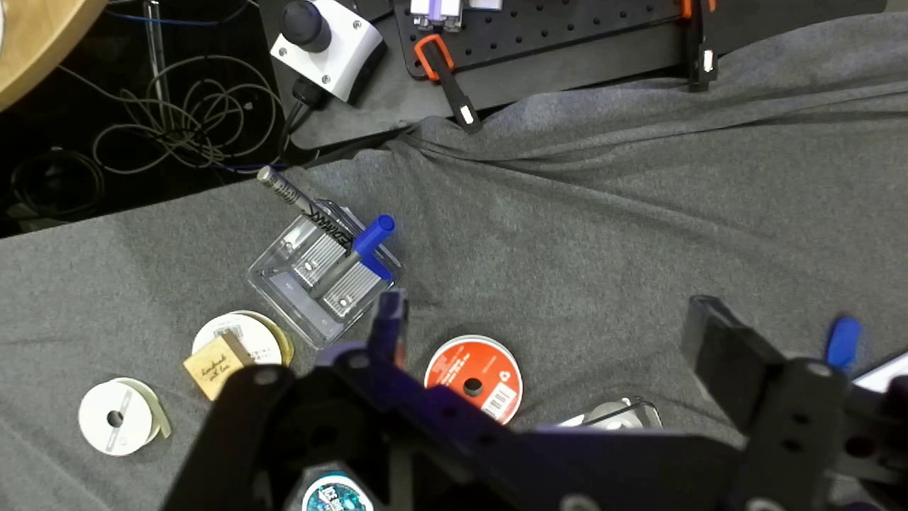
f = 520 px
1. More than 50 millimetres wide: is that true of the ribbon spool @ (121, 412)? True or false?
true
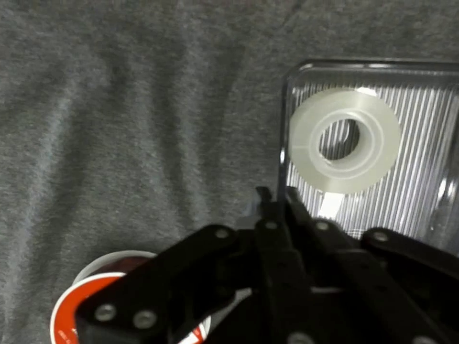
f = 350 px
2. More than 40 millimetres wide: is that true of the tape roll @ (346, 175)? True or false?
true
